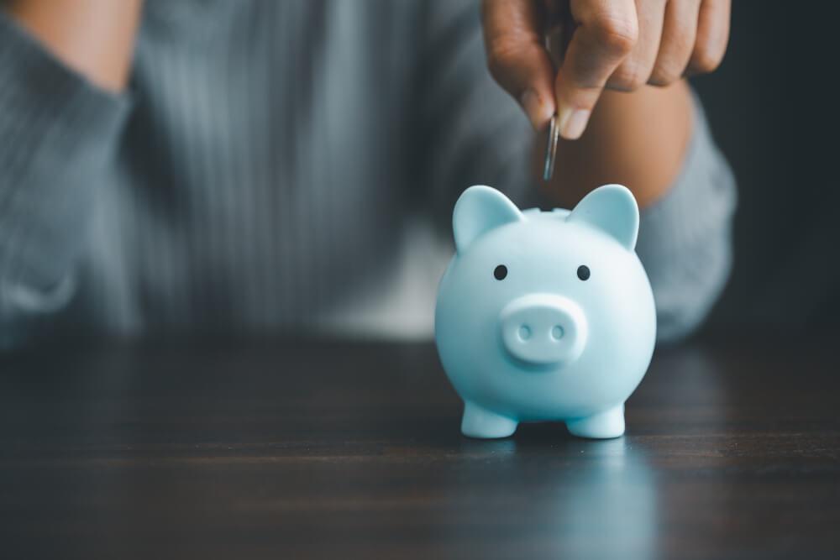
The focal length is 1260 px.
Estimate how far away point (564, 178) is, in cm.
70.1
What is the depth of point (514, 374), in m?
0.463
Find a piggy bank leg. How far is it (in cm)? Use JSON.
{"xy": [599, 424], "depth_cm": 47.0}
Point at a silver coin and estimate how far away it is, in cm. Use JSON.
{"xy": [550, 149], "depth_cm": 50.7}
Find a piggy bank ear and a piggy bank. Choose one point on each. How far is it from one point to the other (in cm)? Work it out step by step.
Piggy bank ear: pixel (610, 213), depth ≈ 47.7 cm
Piggy bank: pixel (546, 313), depth ≈ 44.9 cm
Offset across the image ≈ 4.6 cm
Depth offset = 47.7 - 44.9 = 2.8 cm
Total distance = sqrt(offset across the image^2 + depth offset^2) = sqrt(4.6^2 + 2.8^2) = 5.4 cm
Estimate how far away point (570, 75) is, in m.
0.491
